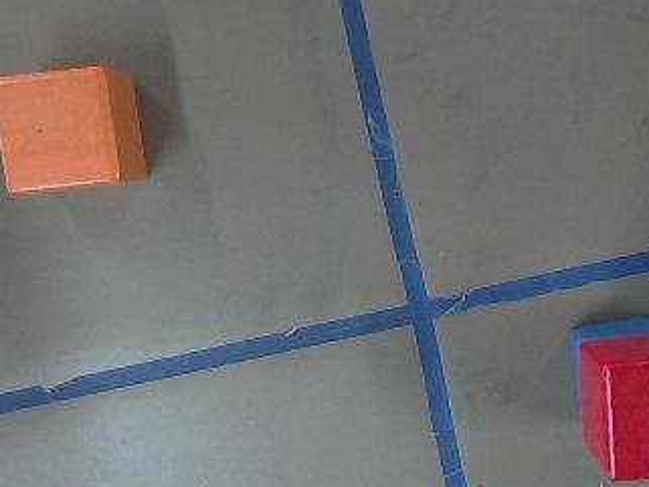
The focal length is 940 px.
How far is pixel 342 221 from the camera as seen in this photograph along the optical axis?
18.01 inches

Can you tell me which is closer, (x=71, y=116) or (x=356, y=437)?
(x=71, y=116)

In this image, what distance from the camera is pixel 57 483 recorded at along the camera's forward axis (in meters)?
0.478

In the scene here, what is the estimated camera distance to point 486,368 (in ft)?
1.508

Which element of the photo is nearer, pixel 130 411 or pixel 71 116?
pixel 71 116

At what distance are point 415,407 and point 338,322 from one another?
0.189 ft

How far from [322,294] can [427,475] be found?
0.350 ft

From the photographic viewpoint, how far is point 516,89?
447mm

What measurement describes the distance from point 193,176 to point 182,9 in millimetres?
77

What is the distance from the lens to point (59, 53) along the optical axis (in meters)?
0.459

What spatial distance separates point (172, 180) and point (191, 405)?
11.1 centimetres

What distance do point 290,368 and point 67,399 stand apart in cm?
11.2

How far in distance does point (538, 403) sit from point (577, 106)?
0.480 ft

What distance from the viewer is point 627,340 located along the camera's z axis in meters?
0.404

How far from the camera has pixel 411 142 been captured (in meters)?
0.452

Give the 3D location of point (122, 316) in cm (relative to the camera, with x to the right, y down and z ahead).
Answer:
(-9.9, 3.6, 46.8)

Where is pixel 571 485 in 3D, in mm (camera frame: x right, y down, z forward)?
(125, 123, 462)

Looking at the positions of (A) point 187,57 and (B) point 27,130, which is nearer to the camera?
(B) point 27,130

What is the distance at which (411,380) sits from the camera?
462 mm

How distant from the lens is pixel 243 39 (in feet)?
1.486

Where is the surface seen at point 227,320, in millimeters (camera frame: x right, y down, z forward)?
(-48, 38, 465)
